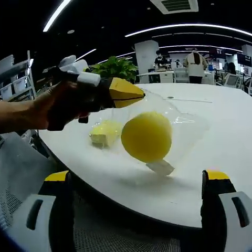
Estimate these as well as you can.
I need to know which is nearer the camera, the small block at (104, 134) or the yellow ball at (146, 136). The yellow ball.
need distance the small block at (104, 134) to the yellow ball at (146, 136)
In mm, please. 188 mm.
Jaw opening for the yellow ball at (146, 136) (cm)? 7.3 cm.
